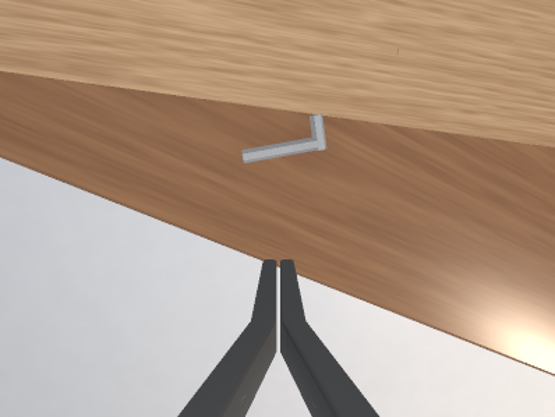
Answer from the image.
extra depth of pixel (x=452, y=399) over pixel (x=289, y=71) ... 92.7 cm
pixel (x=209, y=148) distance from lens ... 13.1 cm
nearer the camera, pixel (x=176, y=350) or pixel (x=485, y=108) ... pixel (x=485, y=108)
